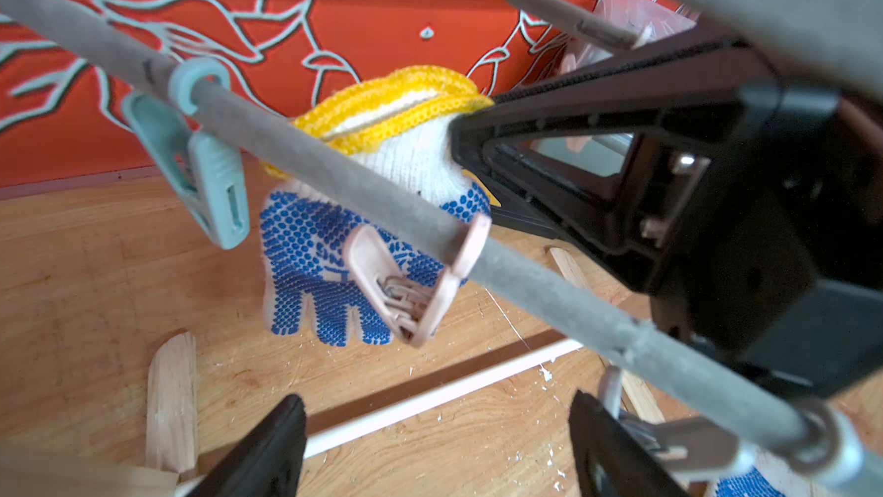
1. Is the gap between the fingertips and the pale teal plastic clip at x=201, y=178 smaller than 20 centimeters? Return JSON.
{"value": true}
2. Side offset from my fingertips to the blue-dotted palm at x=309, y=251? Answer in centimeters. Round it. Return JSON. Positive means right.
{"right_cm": -5}
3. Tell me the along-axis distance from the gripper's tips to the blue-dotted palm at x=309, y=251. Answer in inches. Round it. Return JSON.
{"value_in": 2}
